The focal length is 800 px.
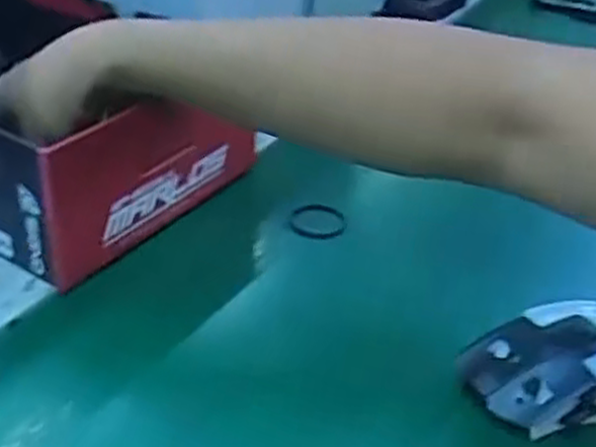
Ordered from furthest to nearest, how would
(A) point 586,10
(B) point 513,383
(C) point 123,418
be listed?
(A) point 586,10 → (C) point 123,418 → (B) point 513,383

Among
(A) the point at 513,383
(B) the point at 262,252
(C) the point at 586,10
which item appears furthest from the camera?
(C) the point at 586,10

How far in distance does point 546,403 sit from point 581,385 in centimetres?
1.7

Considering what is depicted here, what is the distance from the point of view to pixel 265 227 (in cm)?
51.0

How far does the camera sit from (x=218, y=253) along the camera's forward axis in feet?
1.690

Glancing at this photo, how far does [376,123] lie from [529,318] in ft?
0.400

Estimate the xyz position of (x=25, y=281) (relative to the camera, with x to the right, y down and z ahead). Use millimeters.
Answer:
(-155, 33, 444)

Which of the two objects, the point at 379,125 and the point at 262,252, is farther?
the point at 262,252

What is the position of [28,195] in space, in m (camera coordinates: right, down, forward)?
(-0.143, -0.015, 0.417)

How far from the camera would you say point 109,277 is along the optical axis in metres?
0.476

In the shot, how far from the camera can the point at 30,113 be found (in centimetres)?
43.3

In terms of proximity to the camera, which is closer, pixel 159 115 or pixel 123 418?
pixel 123 418

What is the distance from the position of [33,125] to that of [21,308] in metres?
0.102

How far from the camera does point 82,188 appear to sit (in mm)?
498

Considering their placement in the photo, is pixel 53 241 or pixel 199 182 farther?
pixel 199 182

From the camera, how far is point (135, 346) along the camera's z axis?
44.3cm

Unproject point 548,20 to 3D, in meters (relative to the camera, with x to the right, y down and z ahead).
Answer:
(0.260, -0.210, 0.858)

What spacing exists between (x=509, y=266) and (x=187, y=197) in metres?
0.202

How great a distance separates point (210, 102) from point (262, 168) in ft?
0.385

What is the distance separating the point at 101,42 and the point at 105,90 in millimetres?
25

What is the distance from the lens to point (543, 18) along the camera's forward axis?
855 mm

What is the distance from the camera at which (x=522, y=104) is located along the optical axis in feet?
1.190

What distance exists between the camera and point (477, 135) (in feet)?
1.221
